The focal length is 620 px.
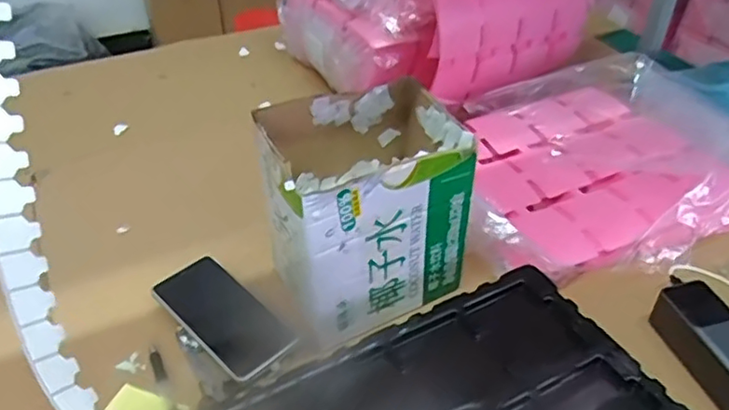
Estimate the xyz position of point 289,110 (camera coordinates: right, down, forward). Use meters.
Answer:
(-0.075, -0.094, 0.619)

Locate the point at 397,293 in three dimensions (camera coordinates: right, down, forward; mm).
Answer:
(35, 94, 652)

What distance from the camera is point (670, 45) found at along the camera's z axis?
2.143 m

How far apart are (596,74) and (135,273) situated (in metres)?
0.742

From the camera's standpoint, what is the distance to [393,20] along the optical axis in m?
0.884

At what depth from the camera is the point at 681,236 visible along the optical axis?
714 mm

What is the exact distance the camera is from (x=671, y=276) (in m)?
0.680

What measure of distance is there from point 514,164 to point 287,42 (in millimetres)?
503

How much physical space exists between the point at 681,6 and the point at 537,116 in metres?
1.343

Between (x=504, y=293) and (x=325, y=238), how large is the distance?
19.6cm

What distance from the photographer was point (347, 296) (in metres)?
0.607

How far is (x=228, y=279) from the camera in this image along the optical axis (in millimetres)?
688

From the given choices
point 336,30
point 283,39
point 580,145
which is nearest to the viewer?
point 580,145

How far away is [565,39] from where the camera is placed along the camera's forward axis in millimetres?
1031

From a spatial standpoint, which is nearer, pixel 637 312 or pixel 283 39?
pixel 637 312

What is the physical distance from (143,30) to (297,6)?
1.941 meters

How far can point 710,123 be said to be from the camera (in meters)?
0.875

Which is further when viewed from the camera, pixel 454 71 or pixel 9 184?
pixel 454 71

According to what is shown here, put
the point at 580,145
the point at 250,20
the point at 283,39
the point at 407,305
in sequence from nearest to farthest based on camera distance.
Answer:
the point at 407,305 → the point at 580,145 → the point at 283,39 → the point at 250,20

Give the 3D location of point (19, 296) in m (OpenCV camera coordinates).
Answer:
(-0.187, 0.050, 0.335)

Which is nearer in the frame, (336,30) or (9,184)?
(9,184)

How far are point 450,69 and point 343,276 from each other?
0.453m

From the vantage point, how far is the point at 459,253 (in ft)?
2.199
